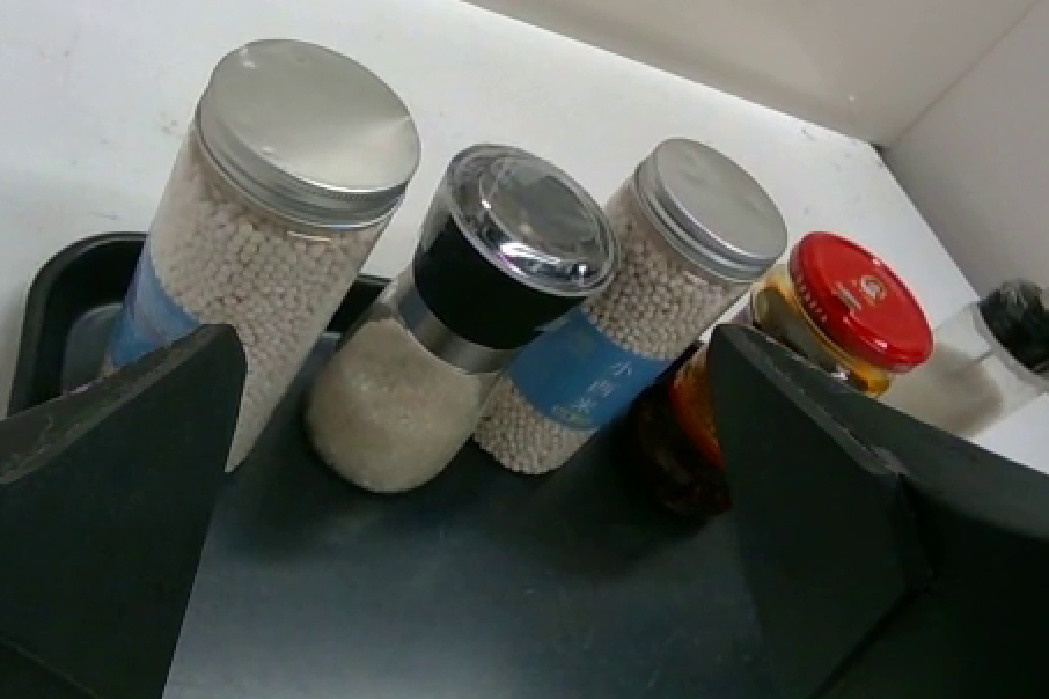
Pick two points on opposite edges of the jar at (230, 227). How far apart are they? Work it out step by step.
Actual size ≈ 5.6 cm
Opposite edges: (165, 189), (344, 295)
Size in pixels = √((344 − 165)² + (295 − 189)²) = 208 px
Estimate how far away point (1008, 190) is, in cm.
82.5
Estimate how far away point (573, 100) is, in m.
0.637
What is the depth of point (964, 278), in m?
0.780
